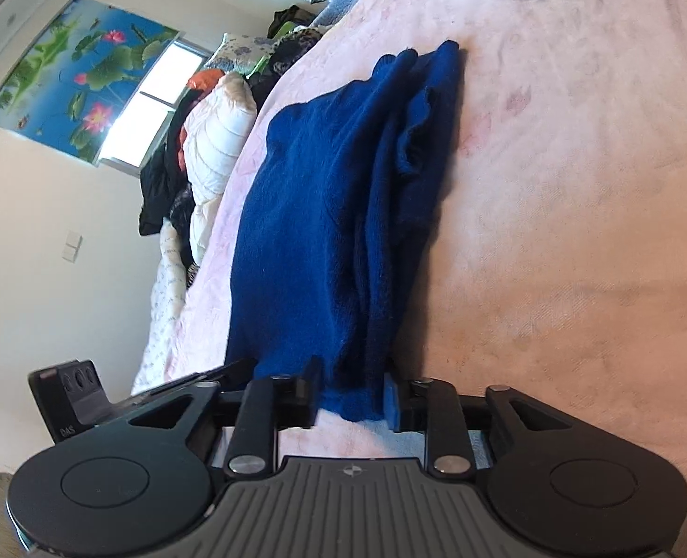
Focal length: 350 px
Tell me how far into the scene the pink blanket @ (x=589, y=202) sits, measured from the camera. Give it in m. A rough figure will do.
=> It's about 0.10 m away.
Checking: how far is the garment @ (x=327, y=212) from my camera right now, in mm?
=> Around 168 mm.
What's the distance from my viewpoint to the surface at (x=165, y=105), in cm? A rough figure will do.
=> 196 cm from the camera.
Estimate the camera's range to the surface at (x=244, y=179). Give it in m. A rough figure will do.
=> About 0.59 m from the camera.
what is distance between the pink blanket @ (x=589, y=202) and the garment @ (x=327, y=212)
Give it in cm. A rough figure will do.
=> 12 cm or so.
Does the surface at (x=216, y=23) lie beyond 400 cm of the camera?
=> No.
